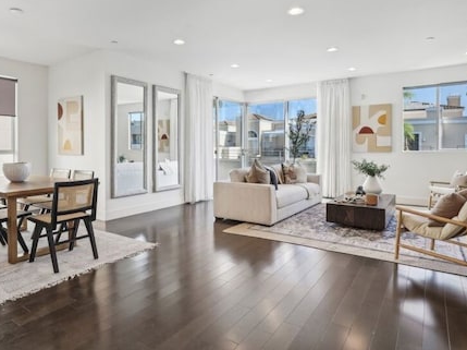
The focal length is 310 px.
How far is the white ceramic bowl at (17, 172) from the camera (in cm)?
360.1
